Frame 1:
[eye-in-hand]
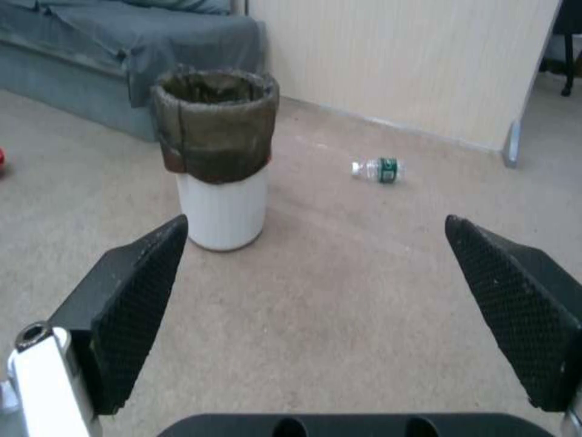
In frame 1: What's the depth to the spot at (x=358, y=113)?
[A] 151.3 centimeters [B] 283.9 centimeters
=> A
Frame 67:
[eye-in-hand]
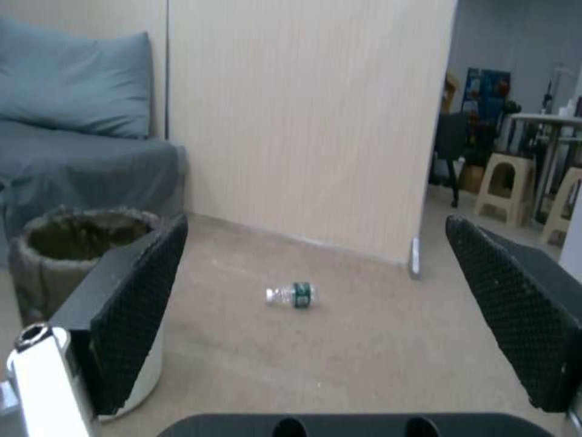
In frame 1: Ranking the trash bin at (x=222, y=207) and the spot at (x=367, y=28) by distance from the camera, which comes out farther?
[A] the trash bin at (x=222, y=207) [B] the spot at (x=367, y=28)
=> B
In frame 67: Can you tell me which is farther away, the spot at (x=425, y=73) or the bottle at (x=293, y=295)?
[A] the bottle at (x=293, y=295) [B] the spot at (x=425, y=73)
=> B
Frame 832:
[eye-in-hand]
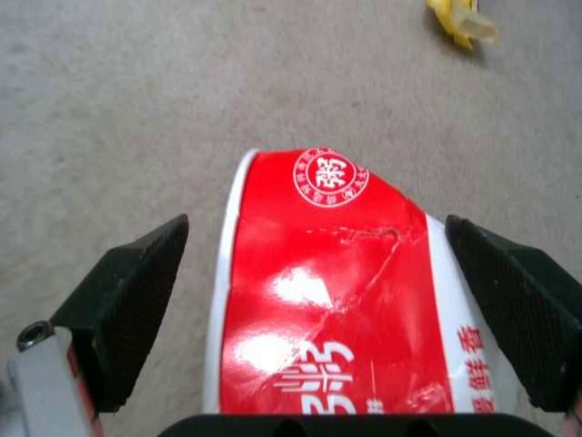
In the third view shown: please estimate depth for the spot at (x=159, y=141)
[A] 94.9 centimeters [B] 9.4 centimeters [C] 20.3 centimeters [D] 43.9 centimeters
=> C
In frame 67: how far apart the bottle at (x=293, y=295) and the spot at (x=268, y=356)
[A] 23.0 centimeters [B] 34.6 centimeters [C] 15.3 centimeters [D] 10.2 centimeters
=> A
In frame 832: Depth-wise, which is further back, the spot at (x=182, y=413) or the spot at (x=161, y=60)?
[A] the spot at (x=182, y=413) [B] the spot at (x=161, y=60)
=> B
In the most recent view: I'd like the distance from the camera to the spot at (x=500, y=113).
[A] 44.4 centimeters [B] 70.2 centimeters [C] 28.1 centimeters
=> C
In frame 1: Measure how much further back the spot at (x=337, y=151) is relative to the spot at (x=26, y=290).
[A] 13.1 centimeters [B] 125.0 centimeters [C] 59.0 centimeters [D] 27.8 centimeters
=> C
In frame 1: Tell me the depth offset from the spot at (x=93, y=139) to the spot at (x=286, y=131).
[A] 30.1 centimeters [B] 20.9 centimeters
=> B
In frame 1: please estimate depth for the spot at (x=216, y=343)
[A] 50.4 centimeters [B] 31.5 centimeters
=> A
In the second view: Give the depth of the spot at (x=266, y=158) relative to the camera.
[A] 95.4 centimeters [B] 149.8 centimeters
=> B
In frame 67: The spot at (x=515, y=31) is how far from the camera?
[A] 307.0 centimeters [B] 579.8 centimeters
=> B
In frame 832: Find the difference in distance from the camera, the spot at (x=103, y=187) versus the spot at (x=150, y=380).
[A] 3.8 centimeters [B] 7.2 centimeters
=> A
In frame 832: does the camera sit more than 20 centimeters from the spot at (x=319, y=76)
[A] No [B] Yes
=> B
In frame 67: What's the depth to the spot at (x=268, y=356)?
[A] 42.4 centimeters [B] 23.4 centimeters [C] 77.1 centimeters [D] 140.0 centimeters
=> C
